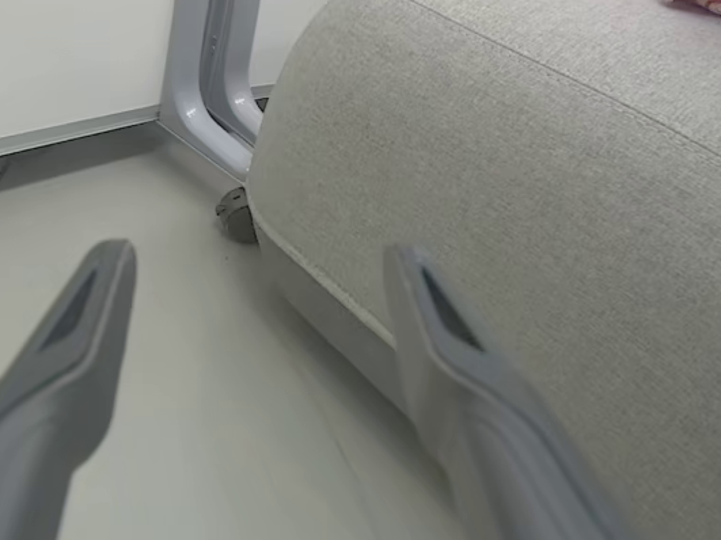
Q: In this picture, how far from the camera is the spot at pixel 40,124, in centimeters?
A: 61.4
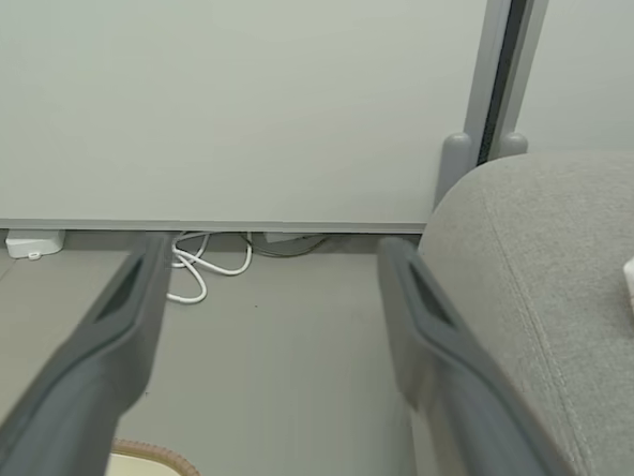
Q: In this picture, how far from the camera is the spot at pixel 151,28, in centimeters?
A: 66.1
